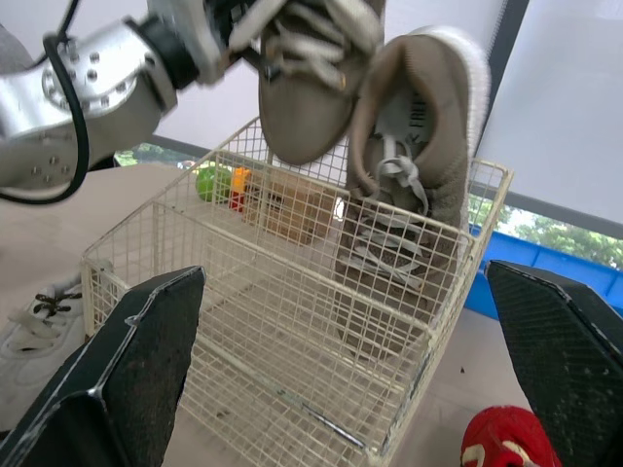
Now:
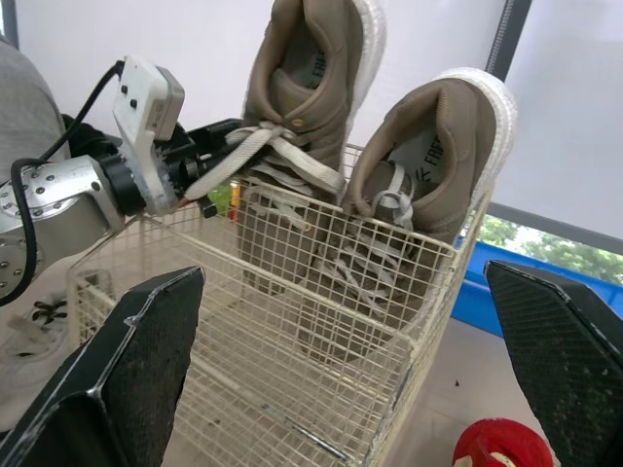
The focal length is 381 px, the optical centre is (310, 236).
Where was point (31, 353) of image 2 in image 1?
[35, 348]
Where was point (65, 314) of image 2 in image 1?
[70, 306]
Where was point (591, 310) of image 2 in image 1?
on the gripper
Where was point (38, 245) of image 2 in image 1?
moved
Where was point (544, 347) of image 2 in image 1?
on the gripper
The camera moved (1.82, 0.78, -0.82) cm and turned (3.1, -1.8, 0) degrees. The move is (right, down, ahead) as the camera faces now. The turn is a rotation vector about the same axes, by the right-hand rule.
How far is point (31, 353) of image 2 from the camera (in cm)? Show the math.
Same point in image 1: (35, 348)
Lens distortion: small
Corrected for the turn = (35, 348) rotated by (-3.1, 1.8, 0) degrees = (48, 368)
Shift in x = 48 - 31 = 17 px
Pixels from centre = 48 - 310 = -262 px
Depth = (focal length · move right - pixels from centre · move ahead) / shift = (381 · 1.82 - (-262) · (-0.82)) / 17 = (693.42 - 214.84) / 17 = 478.58 / 17 = 28.2 cm
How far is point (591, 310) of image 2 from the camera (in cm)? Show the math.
Same point in image 1: it moves with the camera, so can't triangulate
Depth by eye ≈ 6.7 cm
